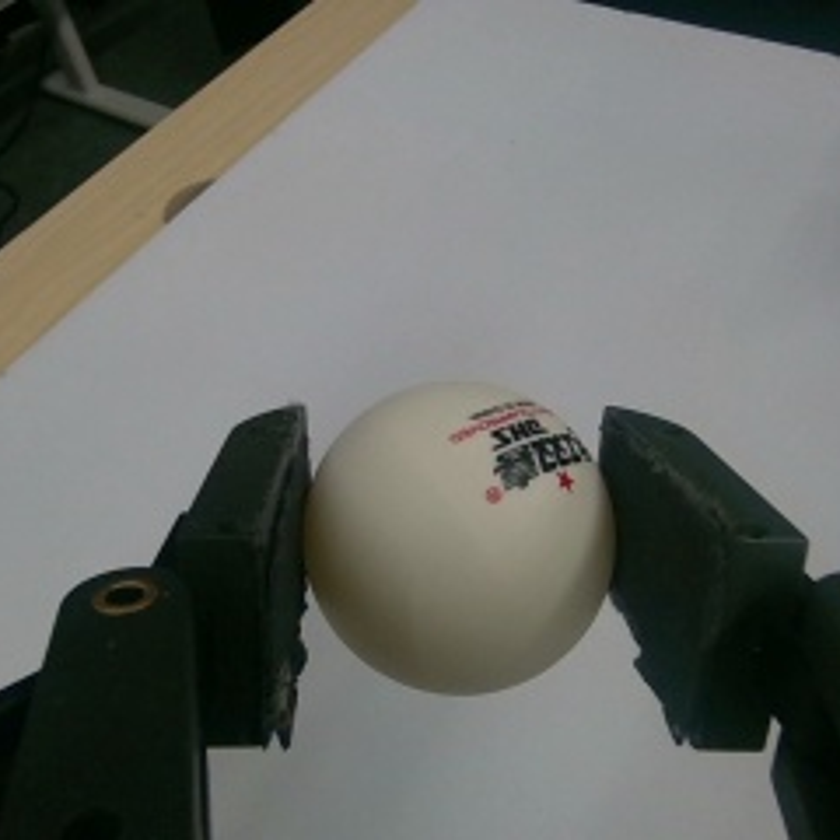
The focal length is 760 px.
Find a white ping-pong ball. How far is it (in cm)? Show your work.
Pixel: (456, 502)
Opposite edges: (458, 383), (458, 694)
Size in the image = 694 - 383 = 311 px
Physical size ≈ 3.3 cm
Depth = focal length · physical size / size in the image = 760 · 3.3 / 311 = 8.1 cm
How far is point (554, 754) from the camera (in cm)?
23.2
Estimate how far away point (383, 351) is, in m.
0.33
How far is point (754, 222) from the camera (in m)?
0.35
